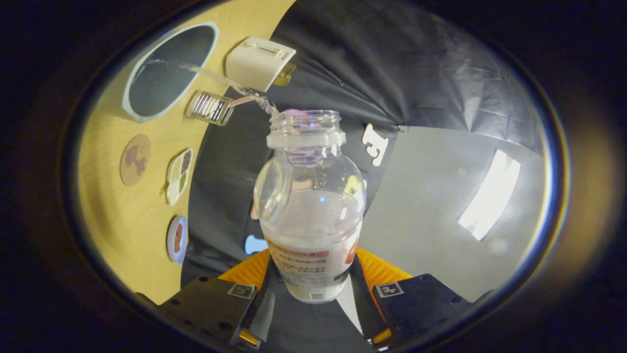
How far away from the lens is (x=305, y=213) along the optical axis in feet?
0.246

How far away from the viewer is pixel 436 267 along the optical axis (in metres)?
0.987

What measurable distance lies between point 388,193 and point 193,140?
5.151 feet

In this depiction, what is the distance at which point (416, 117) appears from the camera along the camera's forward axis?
103.7 centimetres

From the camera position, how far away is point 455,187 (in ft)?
3.331

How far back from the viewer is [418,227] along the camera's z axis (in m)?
1.224

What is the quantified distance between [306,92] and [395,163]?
1.145 meters

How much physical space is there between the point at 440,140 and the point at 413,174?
1.542ft

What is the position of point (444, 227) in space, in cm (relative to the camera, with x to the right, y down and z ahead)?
(111.9, 45.7, 103.7)

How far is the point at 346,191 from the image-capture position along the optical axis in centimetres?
8.0

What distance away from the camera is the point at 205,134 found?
1.866ft

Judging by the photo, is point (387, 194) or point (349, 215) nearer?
point (349, 215)

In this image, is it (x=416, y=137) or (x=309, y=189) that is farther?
(x=416, y=137)

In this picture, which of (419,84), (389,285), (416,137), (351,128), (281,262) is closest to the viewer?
(389,285)

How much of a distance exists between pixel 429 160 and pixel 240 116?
4.972 ft

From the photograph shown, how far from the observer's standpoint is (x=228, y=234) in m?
0.723

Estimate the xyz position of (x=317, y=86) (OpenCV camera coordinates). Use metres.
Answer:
(0.002, -0.656, 0.798)

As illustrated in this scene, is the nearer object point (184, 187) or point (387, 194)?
point (184, 187)

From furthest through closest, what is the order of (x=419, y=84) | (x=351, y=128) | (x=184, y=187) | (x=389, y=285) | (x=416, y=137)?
(x=416, y=137) → (x=351, y=128) → (x=419, y=84) → (x=184, y=187) → (x=389, y=285)

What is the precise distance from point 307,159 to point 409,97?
1.145 m

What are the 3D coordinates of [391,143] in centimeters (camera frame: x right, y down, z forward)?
(70.5, -42.7, 137.2)

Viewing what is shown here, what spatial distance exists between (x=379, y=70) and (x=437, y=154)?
3.302ft

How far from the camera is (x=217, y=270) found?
2.247ft
